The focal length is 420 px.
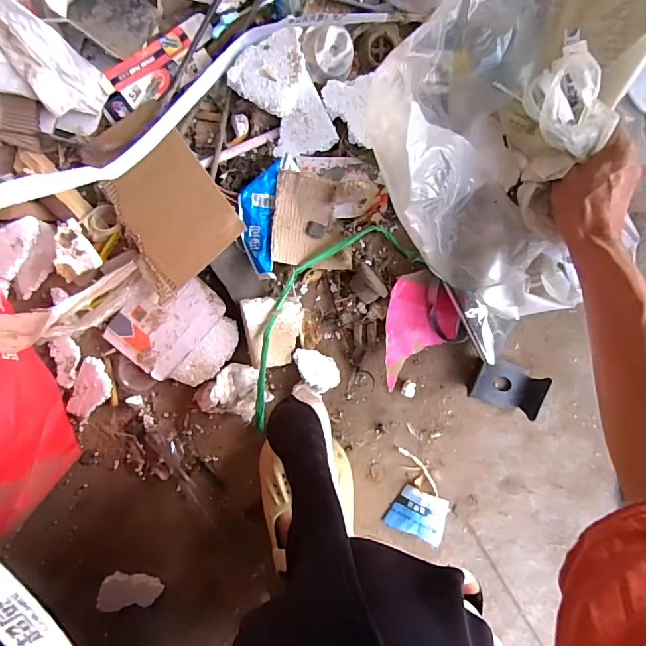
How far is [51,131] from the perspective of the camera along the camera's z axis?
1.337 feet

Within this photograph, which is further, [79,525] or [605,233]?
[79,525]

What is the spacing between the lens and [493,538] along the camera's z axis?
530mm

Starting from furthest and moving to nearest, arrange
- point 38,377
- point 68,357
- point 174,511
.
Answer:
point 174,511 → point 68,357 → point 38,377

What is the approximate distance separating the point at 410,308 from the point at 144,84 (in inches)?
13.90

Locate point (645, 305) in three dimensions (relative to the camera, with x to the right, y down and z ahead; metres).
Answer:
(0.248, -0.014, 0.323)

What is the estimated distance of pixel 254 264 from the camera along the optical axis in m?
0.420

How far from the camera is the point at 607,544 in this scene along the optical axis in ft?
0.819

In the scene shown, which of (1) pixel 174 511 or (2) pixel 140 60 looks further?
(1) pixel 174 511

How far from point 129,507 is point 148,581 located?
8.8cm

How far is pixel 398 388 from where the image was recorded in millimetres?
490

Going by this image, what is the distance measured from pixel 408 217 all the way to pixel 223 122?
20.6 cm

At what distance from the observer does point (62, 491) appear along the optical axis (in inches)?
18.19

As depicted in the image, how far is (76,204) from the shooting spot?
1.359 feet

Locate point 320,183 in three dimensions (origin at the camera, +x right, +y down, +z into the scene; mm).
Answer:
(-3, -139, 416)

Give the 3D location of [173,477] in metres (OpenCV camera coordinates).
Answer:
(-0.170, 0.176, 0.474)

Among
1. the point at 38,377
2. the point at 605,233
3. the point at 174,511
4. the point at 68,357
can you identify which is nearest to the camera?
the point at 605,233

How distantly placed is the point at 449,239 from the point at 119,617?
1.872ft

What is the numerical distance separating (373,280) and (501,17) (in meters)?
0.264

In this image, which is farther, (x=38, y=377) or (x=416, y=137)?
(x=38, y=377)

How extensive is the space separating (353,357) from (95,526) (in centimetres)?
35.2

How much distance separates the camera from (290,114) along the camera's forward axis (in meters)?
0.412

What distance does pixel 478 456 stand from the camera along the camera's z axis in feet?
1.690
